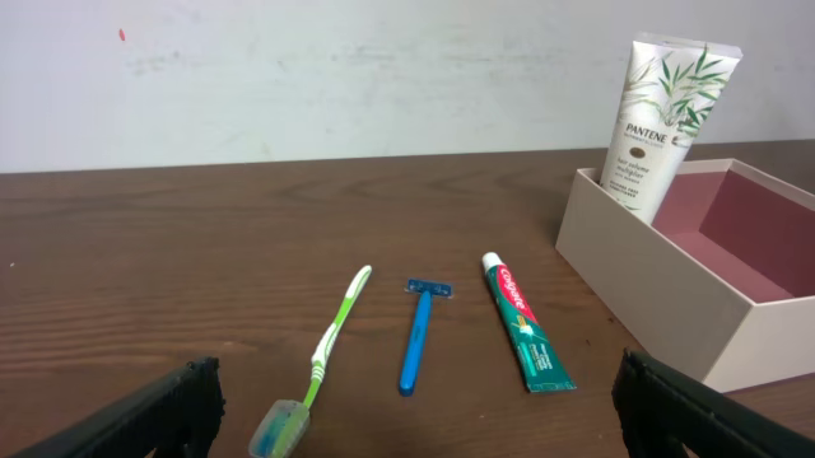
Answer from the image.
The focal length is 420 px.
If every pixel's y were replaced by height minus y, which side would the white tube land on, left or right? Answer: right
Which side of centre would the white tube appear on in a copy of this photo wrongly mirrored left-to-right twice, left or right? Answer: right
